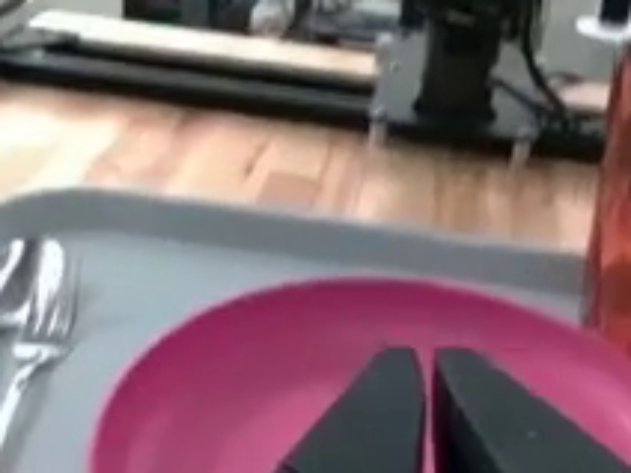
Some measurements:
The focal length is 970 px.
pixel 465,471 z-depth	8.5 cm
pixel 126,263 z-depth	54.5 cm
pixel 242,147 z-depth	69.9 cm
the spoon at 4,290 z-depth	49.3 cm
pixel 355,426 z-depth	8.2 cm
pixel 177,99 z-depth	75.4 cm
